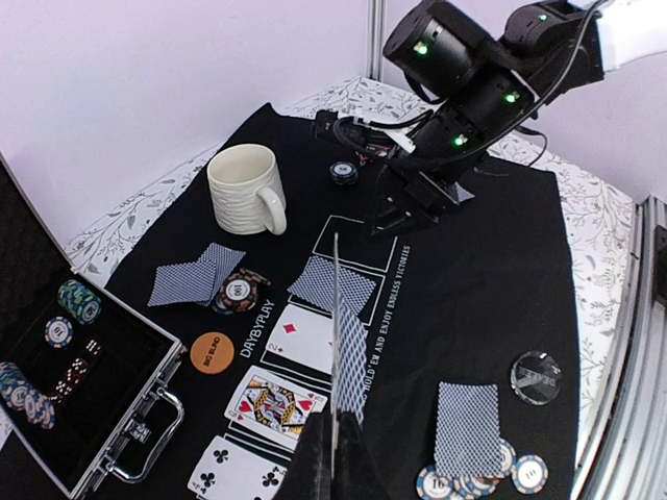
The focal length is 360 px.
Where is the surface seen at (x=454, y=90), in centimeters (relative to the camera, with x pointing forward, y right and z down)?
(24.2, 9.4, -11.8)

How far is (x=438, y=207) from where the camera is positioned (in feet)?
0.968

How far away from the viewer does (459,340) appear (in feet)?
1.176

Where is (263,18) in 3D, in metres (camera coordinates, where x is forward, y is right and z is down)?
(0.544, -0.122, -0.411)

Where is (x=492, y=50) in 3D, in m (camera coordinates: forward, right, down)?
(0.215, 0.118, -0.143)

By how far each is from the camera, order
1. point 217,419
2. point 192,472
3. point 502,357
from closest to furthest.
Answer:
point 192,472
point 217,419
point 502,357

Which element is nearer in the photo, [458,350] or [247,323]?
[458,350]

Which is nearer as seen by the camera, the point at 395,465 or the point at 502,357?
the point at 395,465

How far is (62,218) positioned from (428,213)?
1.691 feet

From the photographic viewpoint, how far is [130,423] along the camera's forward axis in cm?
26.9

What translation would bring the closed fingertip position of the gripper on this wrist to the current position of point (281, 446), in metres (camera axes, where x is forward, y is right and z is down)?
(0.194, -0.045, 0.131)

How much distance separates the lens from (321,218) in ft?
1.587

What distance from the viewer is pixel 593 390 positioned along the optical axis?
0.995 feet

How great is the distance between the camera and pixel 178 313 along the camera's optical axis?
15.09 inches

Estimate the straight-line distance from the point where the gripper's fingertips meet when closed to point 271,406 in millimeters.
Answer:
243

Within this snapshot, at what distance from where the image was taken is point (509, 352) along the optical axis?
34.4 cm

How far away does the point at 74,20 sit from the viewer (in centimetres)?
31.2

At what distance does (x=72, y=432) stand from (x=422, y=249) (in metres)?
0.464

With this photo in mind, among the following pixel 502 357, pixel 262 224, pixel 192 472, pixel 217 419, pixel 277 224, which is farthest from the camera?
pixel 262 224

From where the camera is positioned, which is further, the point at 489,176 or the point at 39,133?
the point at 489,176

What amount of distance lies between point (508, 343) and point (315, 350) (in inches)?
8.36

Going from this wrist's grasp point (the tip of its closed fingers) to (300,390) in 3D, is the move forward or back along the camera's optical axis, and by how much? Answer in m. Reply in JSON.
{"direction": "forward", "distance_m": 0.228}

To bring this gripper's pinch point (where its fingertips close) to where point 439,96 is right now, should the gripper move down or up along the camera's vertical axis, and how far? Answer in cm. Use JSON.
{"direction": "up", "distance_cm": 17.0}

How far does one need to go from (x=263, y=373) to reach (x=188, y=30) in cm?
50.2

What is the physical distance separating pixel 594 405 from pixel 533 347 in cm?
10.5

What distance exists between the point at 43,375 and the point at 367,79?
0.870 meters

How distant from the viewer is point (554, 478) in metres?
0.246
